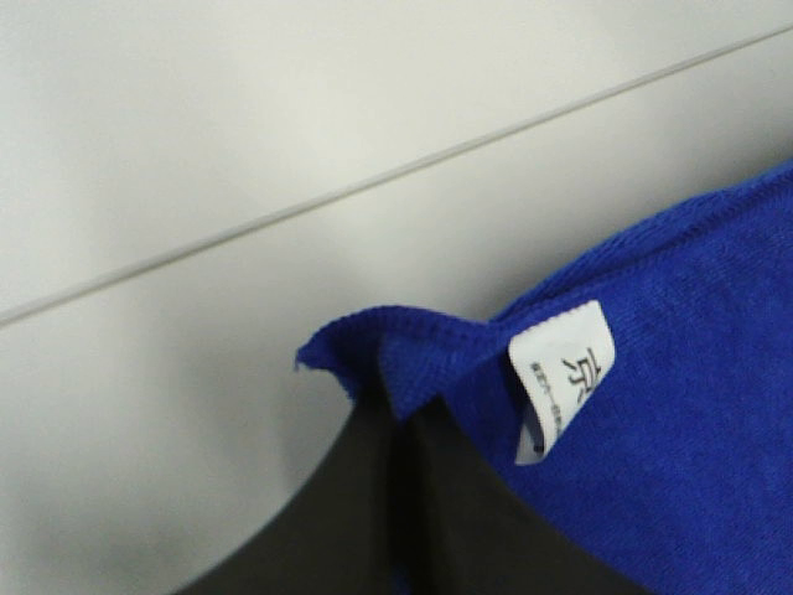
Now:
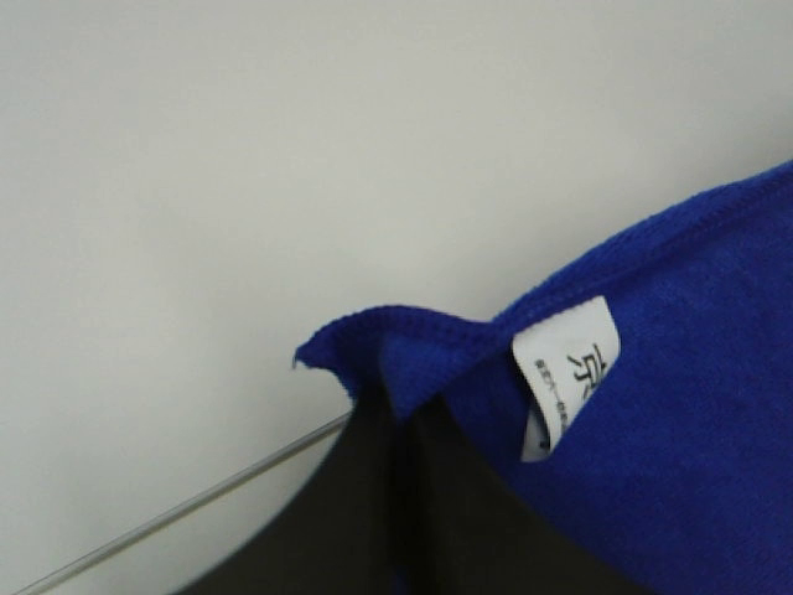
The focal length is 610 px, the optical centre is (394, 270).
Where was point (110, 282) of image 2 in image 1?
[30, 36]
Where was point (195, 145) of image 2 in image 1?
out of view
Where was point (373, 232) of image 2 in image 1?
[317, 36]
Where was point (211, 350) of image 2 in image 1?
[145, 127]
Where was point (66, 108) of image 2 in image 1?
out of view
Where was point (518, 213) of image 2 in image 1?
[459, 45]
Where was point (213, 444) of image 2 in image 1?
[150, 217]
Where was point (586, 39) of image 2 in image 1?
out of view
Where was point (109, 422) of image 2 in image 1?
[39, 182]
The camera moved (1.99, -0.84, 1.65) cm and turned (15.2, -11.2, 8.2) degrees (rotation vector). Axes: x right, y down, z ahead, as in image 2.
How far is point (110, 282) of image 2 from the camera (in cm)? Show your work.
Match in image 1: (30, 36)
Lens distortion: small
Without the rotation = (30, 36) rotated by (-15.2, 11.2, -8.2) degrees = (176, 259)
Parallax in x = 176 - 110 = 66 px
Pixels from centre = 176 - 394 = -218 px
Depth = (focal length * move right - pixels from centre * move ahead) / parallax = (610 * 1.99 - (-218) * 1.65) / 66 = (1213.9 - (-359.7)) / 66 = 1573.6 / 66 = 23.8 cm
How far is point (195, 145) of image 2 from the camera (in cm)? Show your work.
Match in image 1: out of view, so can't triangulate
Depth by eye ~ 28.3 cm
